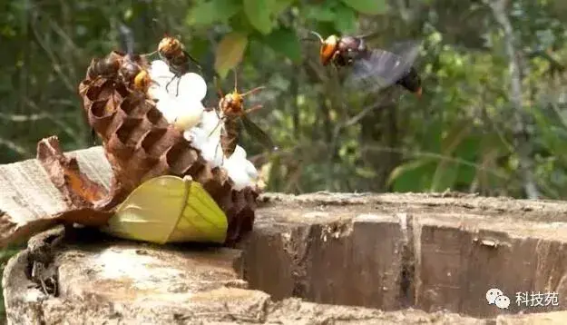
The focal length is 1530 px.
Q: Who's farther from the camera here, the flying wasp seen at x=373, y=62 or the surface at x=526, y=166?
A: The surface at x=526, y=166.
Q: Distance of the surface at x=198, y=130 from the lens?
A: Approximately 48.3 cm.
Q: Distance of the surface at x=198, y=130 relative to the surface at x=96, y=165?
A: Approximately 5.2 cm.
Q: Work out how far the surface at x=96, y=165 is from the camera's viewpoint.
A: Approximately 51.8 cm.
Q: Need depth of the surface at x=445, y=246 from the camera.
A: Approximately 53.1 cm.
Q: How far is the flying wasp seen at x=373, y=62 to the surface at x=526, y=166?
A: Approximately 27.0 cm.
